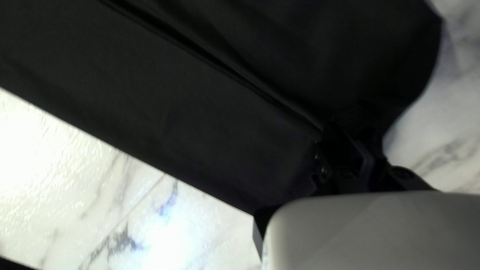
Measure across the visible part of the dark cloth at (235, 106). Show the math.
Actual span ~ 30.6 cm
Edges: (38, 106), (406, 106)
Apparent span = 406 - 38 = 368 px
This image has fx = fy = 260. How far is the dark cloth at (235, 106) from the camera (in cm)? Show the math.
Depth = focal length * actual span / apparent span = 260 * 30.6 / 368 = 21.6 cm
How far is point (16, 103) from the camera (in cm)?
23.0
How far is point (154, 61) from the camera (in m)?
0.201
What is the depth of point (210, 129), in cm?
23.4
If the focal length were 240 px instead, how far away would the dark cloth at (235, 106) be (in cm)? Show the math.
Depth = focal length * actual span / apparent span = 240 * 30.6 / 368 = 20.0 cm
